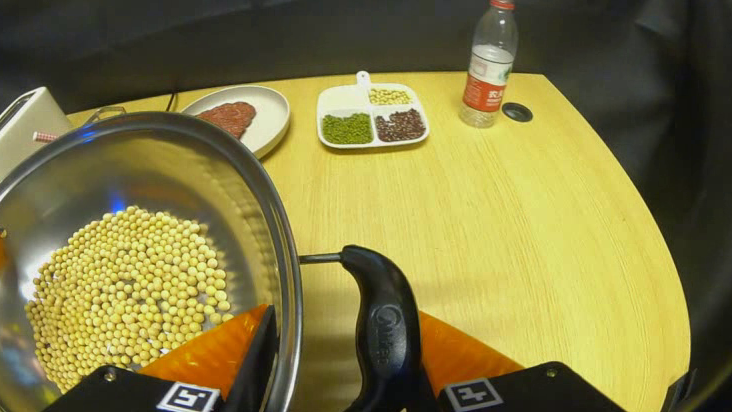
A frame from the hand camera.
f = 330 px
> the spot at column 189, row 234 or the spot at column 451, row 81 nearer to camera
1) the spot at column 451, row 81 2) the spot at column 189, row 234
2
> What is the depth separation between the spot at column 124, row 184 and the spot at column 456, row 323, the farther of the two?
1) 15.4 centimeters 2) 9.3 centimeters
2
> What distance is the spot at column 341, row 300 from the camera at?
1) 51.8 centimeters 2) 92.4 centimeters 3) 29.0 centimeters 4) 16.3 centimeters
3
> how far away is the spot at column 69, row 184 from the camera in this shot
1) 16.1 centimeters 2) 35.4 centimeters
1
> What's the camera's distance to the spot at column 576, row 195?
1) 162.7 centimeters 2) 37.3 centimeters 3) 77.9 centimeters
2
